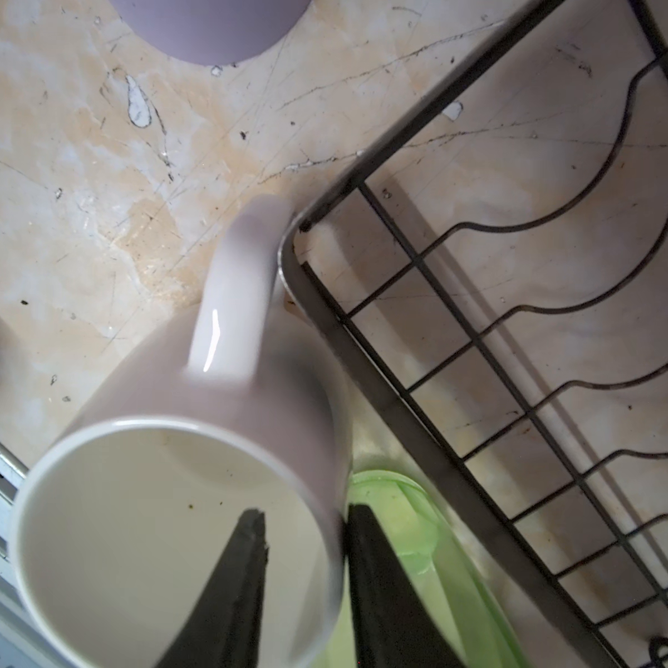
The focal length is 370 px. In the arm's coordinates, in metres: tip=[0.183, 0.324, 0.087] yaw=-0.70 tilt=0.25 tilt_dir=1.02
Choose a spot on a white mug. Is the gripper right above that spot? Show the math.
White mug: pixel (255, 372)
Spot straight below the gripper: (310, 410)
Error right in the image ≈ -0.010 m
Error up in the image ≈ 0.044 m
Image right, in the arm's axes = (cos(yaw), sin(yaw)) = (cos(-0.70), sin(-0.70)) = (0.765, -0.644)
Image up, in the arm's axes = (-sin(yaw), cos(yaw)) = (0.644, 0.765)
Move = error right × image right + error up × image up = -0.010 × (0.765, -0.644) + 0.044 × (0.644, 0.765) = (0.021, 0.040) m
Goal = tip + move = (0.183, 0.324) + (0.021, 0.040) = (0.204, 0.364) m
Distance to move = √(0.021² + 0.040²) = 0.045 m
Lined up (within 0.02 m)? 0.045 ≥ 0.02, so no
